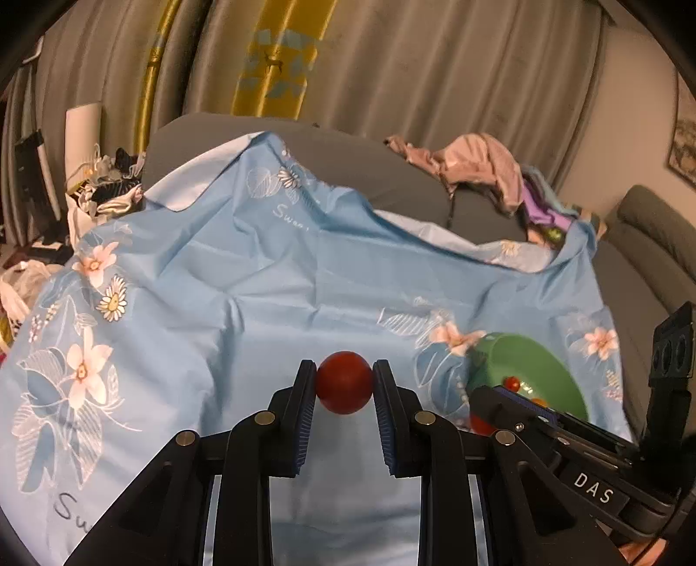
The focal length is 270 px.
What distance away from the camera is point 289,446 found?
69 millimetres

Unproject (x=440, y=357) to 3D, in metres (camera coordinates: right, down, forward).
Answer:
(0.122, 0.076, 0.325)

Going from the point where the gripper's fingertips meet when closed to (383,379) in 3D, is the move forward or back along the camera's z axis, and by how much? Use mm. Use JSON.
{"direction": "back", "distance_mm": 30}

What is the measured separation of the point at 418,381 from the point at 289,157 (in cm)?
45.5

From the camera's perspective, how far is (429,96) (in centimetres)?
78.8

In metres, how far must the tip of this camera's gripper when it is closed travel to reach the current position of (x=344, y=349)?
0.20

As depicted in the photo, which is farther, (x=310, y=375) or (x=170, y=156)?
(x=170, y=156)

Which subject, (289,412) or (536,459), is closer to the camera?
(536,459)

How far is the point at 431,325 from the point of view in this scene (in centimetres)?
36.8

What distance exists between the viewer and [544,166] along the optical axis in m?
1.01

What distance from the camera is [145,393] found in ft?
0.65

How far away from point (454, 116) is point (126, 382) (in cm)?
125.0

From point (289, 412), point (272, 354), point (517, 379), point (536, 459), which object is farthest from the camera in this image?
point (517, 379)

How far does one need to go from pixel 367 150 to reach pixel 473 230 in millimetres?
333

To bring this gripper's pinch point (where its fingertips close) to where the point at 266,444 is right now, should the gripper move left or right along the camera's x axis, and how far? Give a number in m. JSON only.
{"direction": "left", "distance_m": 0.024}

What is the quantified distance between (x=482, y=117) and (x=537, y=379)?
1.09 metres

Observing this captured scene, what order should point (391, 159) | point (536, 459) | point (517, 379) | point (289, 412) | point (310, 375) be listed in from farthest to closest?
1. point (391, 159)
2. point (517, 379)
3. point (310, 375)
4. point (289, 412)
5. point (536, 459)

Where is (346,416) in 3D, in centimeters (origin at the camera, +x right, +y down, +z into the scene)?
(0.0, 12.3, 26.2)

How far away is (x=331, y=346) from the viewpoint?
32.8cm

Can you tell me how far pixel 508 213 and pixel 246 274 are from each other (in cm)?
67.1

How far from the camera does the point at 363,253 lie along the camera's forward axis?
0.53m

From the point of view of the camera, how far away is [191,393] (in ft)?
0.66

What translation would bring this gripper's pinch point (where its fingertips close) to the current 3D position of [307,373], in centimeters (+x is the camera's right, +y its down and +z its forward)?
(-1.6, -0.4, -2.3)

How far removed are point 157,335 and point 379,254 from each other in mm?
436

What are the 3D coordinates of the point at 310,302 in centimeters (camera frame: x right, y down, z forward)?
(-4.5, 0.4, 33.4)

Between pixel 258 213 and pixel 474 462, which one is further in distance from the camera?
pixel 258 213

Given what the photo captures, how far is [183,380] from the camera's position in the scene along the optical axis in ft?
0.70
